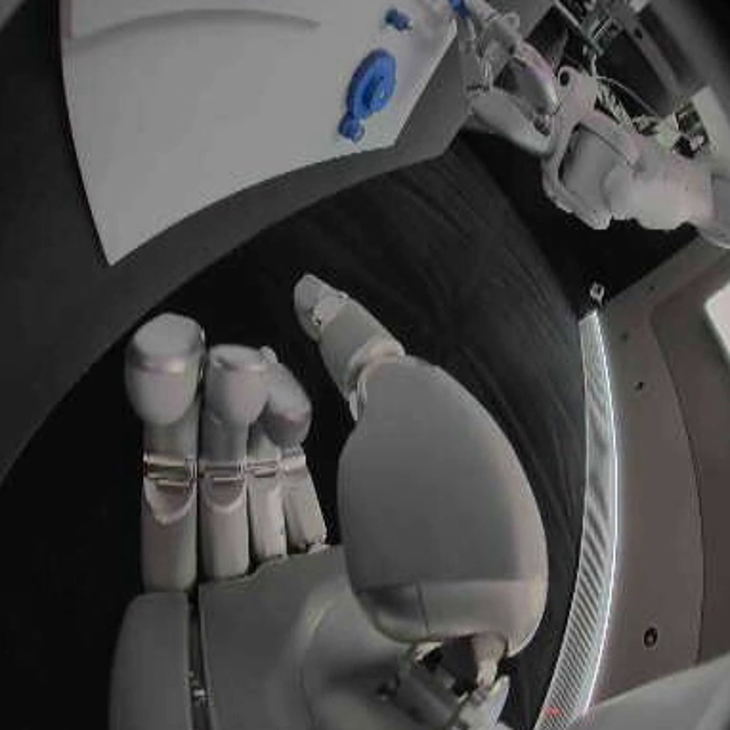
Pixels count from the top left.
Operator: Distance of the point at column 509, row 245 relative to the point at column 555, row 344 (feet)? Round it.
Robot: 2 ft
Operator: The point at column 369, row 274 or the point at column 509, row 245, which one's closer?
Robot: the point at column 369, row 274
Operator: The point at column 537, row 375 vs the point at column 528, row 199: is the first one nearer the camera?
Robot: yes
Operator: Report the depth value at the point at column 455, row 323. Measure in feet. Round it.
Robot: 4 ft
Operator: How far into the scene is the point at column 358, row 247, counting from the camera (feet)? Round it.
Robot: 3 ft
